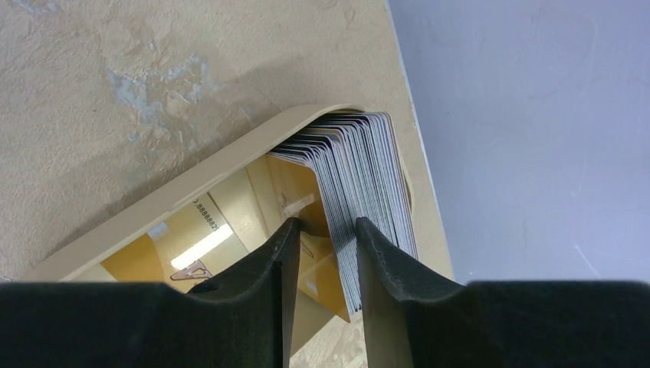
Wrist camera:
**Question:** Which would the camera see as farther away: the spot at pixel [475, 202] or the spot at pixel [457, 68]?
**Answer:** That would be the spot at pixel [475, 202].

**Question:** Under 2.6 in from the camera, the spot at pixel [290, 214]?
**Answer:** No.

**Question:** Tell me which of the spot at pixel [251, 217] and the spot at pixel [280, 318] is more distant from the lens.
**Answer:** Probably the spot at pixel [251, 217].

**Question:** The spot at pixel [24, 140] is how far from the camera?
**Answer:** 5.0 in.

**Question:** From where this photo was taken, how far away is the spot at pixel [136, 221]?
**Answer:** 5.0 in from the camera.

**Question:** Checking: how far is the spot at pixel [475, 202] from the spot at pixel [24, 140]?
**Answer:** About 12.3 in.

